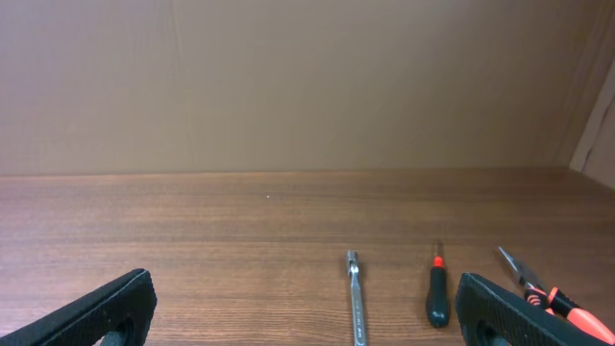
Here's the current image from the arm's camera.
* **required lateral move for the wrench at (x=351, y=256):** right
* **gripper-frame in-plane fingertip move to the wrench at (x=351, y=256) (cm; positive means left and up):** [-5.4, -17.5]
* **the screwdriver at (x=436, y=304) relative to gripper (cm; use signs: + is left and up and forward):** [-12.9, -17.3, +15.2]
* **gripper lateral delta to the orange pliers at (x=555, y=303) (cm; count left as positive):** -25.2
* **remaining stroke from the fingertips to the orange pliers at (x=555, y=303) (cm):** 15.8
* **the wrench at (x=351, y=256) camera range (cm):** 37.3
